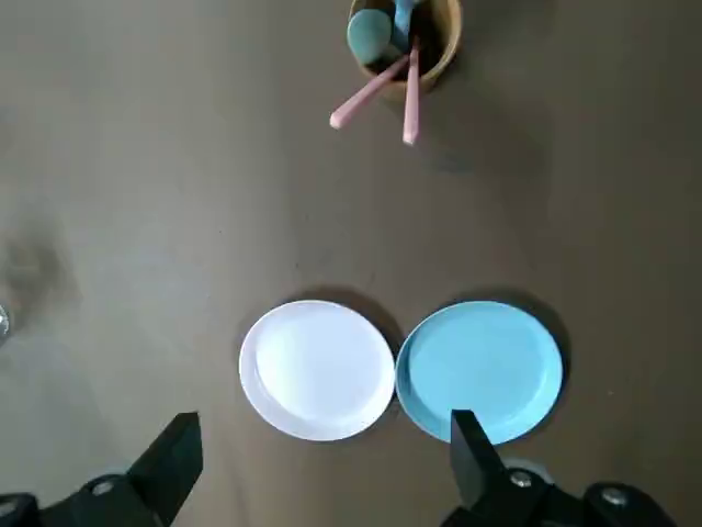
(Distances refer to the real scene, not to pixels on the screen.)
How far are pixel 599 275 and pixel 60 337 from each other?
25.60 inches

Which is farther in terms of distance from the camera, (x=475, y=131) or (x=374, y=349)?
(x=374, y=349)

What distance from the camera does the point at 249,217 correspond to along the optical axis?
1.551 feet

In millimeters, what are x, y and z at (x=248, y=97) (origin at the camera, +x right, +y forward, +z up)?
(-108, 437, 174)

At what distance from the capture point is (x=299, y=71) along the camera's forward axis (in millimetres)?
426

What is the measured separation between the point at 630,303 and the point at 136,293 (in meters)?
0.565

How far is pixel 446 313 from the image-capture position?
1.551 feet

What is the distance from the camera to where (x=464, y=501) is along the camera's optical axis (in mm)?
118

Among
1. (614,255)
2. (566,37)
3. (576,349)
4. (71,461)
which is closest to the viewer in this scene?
(566,37)

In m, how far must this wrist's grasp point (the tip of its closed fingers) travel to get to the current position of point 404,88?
0.256

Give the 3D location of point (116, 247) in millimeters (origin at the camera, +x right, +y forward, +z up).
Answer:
(-279, 499, 21)

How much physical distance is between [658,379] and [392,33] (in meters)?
0.465

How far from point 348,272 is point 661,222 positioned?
328mm

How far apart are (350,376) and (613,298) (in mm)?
305

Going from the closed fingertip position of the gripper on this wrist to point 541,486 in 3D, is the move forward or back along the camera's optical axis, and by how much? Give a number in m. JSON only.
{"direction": "back", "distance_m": 0.062}

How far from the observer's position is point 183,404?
550 millimetres

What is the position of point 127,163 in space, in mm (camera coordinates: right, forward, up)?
(-250, 470, 114)

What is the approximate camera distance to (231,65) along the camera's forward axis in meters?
0.431

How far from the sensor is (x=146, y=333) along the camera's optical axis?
0.526 m

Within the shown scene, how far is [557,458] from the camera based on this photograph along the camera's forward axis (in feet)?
1.690

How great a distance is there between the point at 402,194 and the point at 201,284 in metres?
0.256

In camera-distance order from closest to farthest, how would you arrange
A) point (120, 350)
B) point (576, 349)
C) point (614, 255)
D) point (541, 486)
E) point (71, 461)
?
point (541, 486) < point (614, 255) < point (576, 349) < point (120, 350) < point (71, 461)

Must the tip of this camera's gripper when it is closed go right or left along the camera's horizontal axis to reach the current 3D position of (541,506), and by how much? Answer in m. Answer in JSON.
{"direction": "right", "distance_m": 0.048}

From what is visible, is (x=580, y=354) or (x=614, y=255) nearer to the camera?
(x=614, y=255)

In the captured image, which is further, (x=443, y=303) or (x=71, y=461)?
(x=71, y=461)

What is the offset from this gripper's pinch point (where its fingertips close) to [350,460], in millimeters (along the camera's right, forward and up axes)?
(6, 391, -198)

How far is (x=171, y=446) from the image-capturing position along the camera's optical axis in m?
0.117
